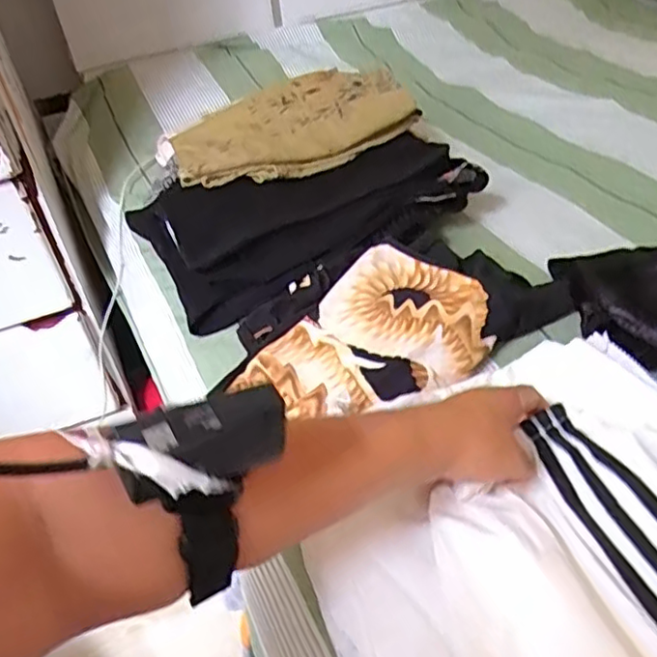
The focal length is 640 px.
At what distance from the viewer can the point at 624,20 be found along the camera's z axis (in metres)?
1.12

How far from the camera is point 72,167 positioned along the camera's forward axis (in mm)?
1040

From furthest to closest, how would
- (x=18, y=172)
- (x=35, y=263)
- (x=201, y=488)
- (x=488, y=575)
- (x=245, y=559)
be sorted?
(x=35, y=263), (x=18, y=172), (x=488, y=575), (x=245, y=559), (x=201, y=488)

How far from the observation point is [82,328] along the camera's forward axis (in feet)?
2.82

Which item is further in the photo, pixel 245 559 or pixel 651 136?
pixel 651 136

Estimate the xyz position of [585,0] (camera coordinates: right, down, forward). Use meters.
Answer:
(0.463, -0.592, 1.163)

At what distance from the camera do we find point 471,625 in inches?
13.20

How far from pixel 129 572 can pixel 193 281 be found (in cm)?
38.2

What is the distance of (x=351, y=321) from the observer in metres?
0.53

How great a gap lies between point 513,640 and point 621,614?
6.8 centimetres

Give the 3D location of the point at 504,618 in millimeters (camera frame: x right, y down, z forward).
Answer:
(91, 150, 332)

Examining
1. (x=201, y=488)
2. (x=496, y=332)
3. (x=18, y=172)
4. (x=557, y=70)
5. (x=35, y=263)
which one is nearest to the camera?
(x=201, y=488)

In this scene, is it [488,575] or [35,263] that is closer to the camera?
[488,575]

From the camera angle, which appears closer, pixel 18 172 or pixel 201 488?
pixel 201 488

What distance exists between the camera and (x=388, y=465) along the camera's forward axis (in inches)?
13.49

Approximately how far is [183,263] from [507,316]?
0.31 m

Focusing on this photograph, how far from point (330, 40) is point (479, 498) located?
3.075 feet

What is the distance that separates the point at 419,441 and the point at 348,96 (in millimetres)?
526

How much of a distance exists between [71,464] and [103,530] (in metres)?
0.04

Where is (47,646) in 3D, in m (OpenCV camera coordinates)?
(-0.119, 0.135, 0.273)

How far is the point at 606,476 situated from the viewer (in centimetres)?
39.2

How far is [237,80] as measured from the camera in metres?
1.03

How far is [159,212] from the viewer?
2.356ft
